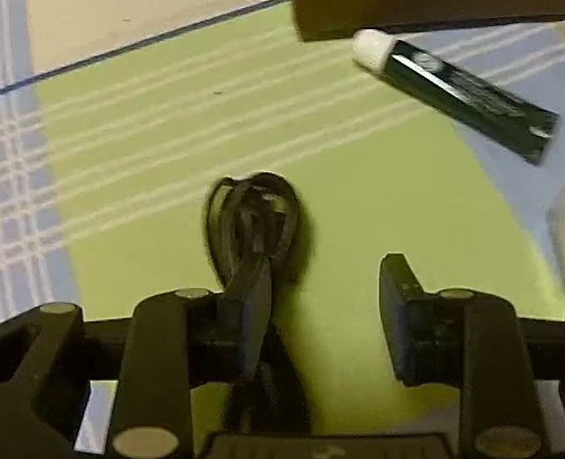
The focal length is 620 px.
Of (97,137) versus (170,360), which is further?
(97,137)

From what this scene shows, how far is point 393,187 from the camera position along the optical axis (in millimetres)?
212

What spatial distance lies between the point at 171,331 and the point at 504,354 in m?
0.05

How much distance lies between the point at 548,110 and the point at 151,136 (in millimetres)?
148

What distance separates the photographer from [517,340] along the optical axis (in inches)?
3.38

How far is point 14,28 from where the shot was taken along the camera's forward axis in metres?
0.25

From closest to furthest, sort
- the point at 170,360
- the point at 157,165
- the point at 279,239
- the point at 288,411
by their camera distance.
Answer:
the point at 170,360
the point at 288,411
the point at 279,239
the point at 157,165

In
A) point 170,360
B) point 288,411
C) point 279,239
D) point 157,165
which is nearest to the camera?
point 170,360

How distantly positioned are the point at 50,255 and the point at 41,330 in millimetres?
125

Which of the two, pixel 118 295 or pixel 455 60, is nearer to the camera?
pixel 118 295

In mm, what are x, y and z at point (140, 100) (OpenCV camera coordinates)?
(-55, -48, 231)

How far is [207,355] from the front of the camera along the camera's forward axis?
101 mm

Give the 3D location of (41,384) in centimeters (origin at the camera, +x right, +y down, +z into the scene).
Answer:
(-3.2, 2.2, 7.6)

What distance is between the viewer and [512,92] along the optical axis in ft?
0.73

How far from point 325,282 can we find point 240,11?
0.12 metres

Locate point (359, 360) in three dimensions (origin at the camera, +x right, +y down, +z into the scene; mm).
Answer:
(23, 41, 189)

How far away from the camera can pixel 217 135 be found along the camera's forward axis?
0.733 ft

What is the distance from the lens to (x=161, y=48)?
239mm

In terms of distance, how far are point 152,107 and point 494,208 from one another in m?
0.13

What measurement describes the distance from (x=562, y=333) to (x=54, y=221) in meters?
0.17

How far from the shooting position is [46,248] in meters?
0.21

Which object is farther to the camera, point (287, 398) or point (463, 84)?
point (463, 84)

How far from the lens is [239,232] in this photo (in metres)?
0.20
